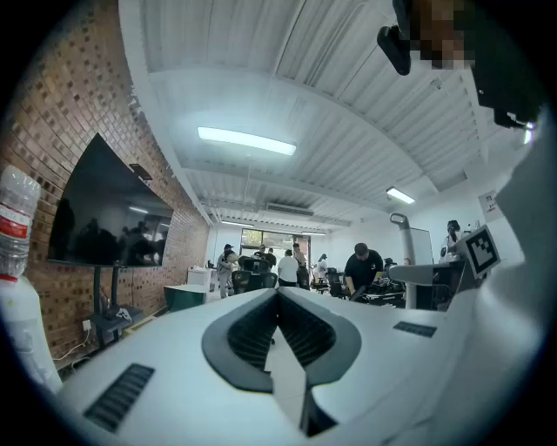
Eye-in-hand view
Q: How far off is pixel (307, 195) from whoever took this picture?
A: 3708 millimetres
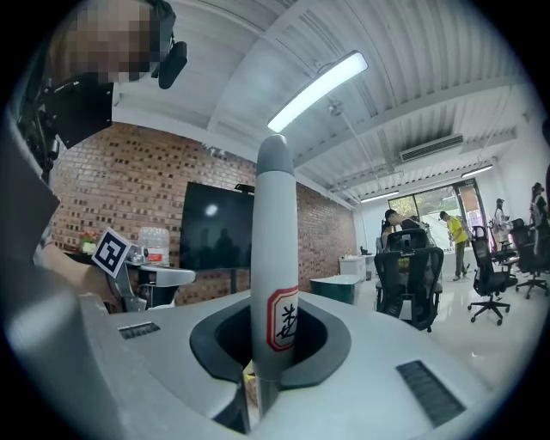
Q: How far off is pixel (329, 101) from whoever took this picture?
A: 1248 millimetres
